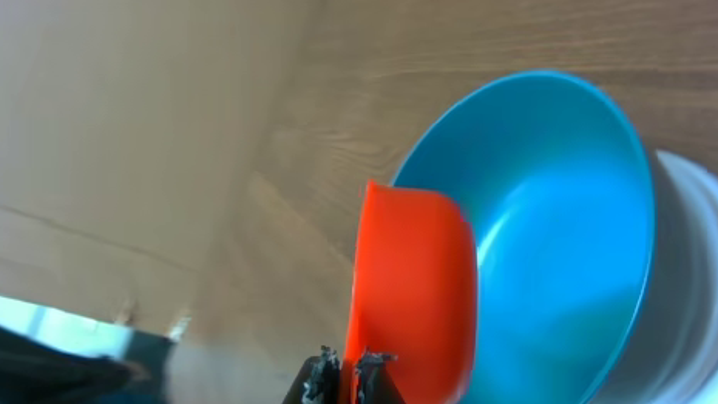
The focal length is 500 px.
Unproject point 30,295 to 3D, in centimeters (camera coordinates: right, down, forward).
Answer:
(-61.8, 17.6, 93.4)

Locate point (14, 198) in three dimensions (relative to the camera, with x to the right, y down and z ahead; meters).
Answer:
(-0.600, -0.007, 0.865)

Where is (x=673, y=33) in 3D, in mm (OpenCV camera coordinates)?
(183, -99, 290)

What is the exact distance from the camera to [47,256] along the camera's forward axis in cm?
91.8

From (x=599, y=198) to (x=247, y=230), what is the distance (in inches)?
27.18

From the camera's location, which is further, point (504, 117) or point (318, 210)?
point (318, 210)

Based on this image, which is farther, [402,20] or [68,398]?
[402,20]

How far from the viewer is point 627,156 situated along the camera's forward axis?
0.726ft

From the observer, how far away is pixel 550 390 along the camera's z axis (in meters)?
0.228

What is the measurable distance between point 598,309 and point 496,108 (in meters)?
0.106

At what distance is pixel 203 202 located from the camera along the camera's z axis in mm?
986

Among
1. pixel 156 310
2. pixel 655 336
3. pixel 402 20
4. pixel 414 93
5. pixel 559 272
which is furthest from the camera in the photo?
pixel 156 310

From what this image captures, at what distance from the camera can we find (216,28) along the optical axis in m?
0.883

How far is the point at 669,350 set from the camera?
6.81 inches

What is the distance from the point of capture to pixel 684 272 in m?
0.169

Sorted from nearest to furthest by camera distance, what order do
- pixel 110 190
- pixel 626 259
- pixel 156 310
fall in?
pixel 626 259 < pixel 110 190 < pixel 156 310

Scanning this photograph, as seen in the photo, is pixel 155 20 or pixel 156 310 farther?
pixel 156 310

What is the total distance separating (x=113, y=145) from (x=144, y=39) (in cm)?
19.7

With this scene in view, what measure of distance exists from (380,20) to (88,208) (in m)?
0.630

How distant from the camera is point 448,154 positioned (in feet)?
0.918

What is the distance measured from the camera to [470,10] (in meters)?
0.493

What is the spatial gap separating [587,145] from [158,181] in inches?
33.62

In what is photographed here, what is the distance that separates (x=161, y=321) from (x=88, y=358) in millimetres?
808
